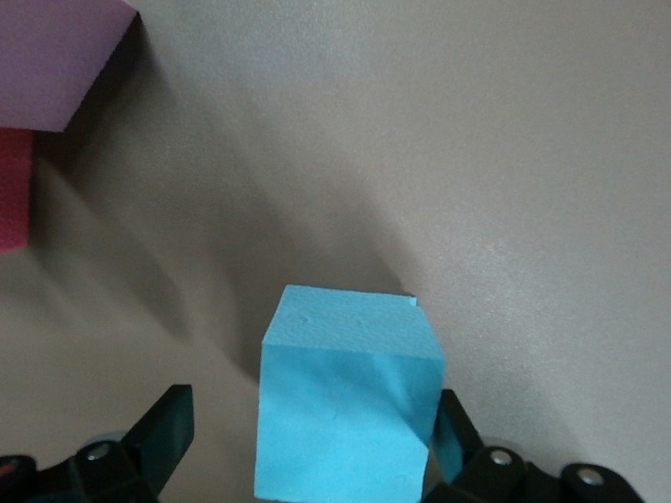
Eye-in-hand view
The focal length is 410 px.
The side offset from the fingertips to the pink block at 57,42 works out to 8.5cm to the left.
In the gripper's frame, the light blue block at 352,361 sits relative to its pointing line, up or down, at 3.2cm up.
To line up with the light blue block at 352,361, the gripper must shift right.
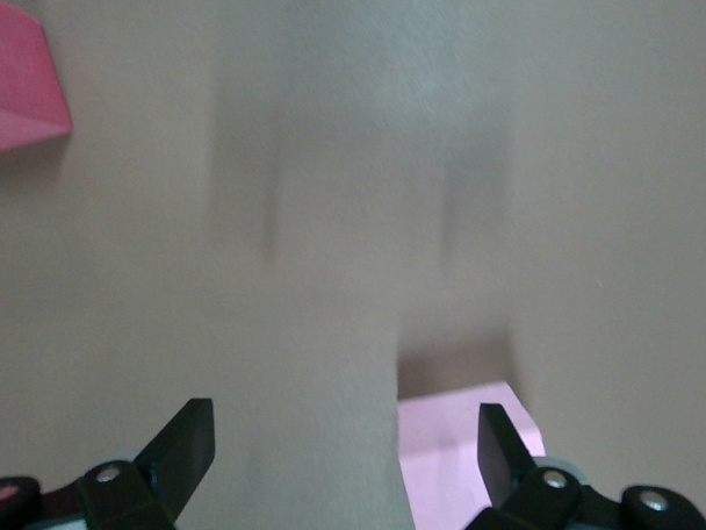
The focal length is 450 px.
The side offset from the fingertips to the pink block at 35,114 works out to 15.8cm to the left.
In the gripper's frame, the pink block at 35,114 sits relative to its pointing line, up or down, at 12.7cm up.
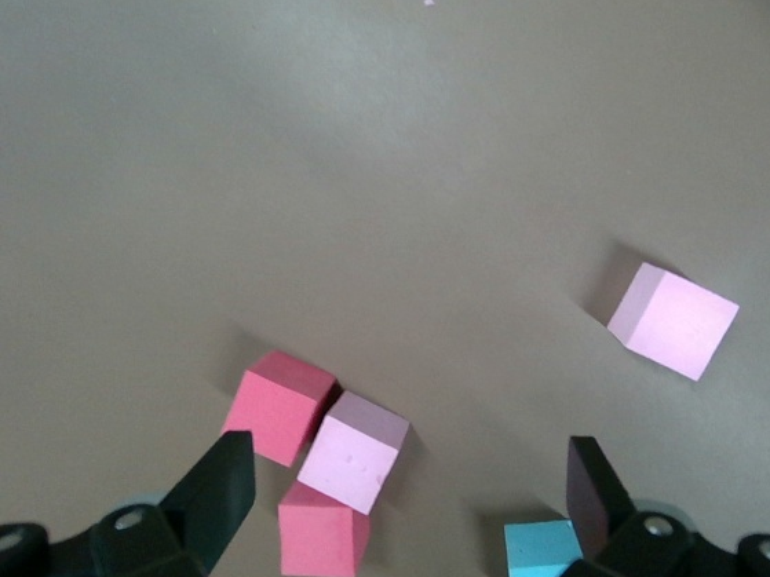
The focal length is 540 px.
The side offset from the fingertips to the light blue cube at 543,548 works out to 9.0cm to the right.
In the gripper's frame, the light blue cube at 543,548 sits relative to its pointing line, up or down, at 19.4cm down.
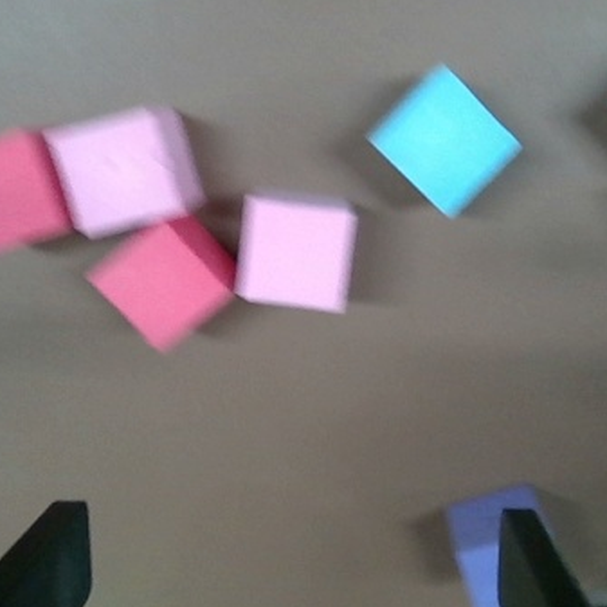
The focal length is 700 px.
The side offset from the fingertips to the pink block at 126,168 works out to 11.2cm to the left.
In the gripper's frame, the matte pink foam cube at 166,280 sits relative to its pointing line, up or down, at 4.0cm up.
